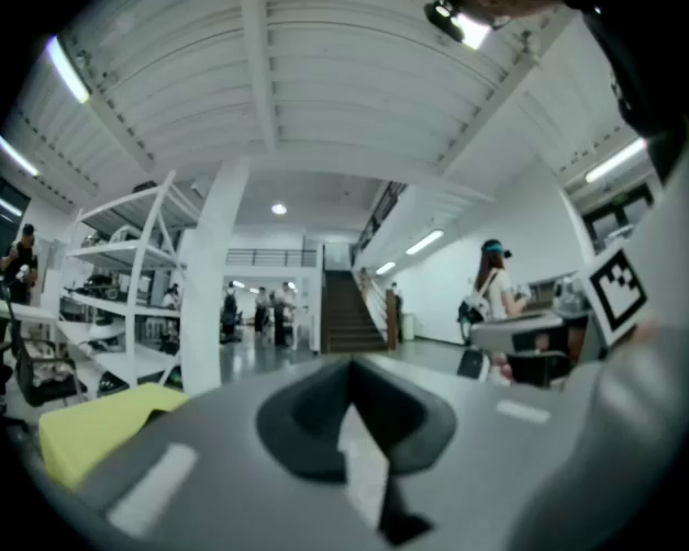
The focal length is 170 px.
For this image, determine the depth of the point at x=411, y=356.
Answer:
Approximately 2.496 m.
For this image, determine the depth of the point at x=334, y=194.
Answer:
Approximately 6.361 m.
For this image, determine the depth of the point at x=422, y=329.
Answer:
Approximately 4.043 m.
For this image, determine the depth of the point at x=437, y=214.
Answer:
Approximately 2.879 m.
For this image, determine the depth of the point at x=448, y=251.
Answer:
Approximately 3.286 m.
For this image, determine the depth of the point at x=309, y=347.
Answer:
Approximately 3.341 m.
